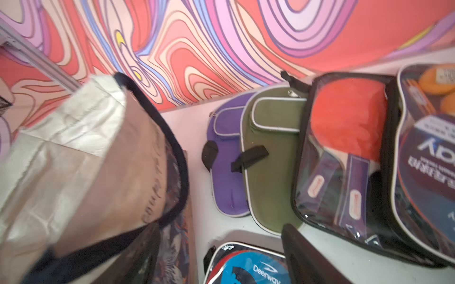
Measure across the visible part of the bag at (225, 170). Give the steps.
Actual span ≈ 26.5 cm
Opposite edges: (224, 214), (228, 101)
Span in the image = √((228 - 224)² + (214 - 101)²) = 113 px
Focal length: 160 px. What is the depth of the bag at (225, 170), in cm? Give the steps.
Depth = focal length × actual span / span in the image = 160 × 26.5 / 113 = 37.5 cm
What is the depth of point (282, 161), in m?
0.28
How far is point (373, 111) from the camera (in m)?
0.26
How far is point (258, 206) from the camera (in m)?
0.26
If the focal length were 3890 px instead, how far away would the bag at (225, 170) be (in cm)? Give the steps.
Depth = focal length × actual span / span in the image = 3890 × 26.5 / 113 = 912.3 cm
